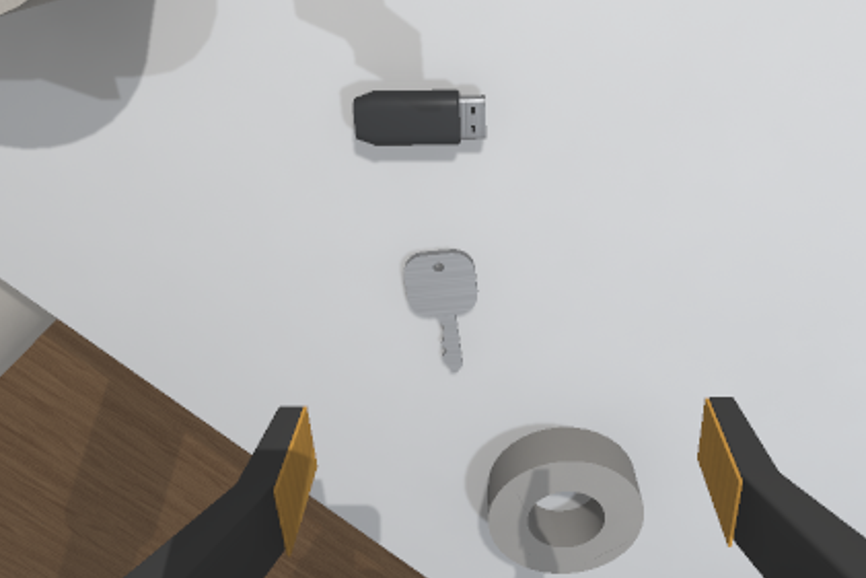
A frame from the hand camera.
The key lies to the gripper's left.
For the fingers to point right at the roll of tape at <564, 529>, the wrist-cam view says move down.
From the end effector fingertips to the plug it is 0.117 m.
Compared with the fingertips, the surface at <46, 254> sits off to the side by 0.164 m left.
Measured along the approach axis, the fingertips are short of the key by 0.118 m.
